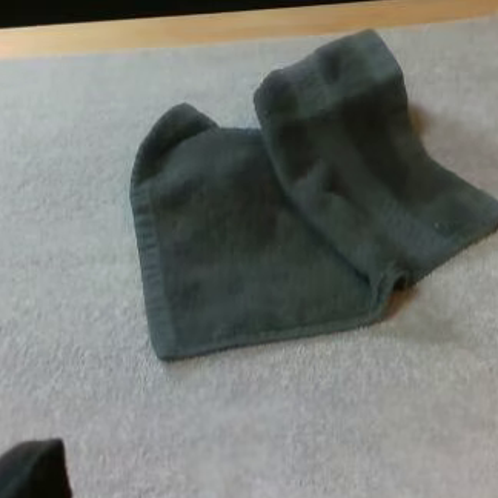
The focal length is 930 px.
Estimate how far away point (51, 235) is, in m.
0.63
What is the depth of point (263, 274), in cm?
55.6
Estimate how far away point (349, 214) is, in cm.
55.8
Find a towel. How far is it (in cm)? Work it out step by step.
Position in the image: (285, 231)
Opposite edges: (141, 269), (424, 152)
Size in the image = √((424 − 141)² + (269 − 152)²) = 306 px
Real size ≈ 19.9 cm
Depth = focal length × real size ÷ size in the image = 930 × 19.9 ÷ 306 = 60.5 cm
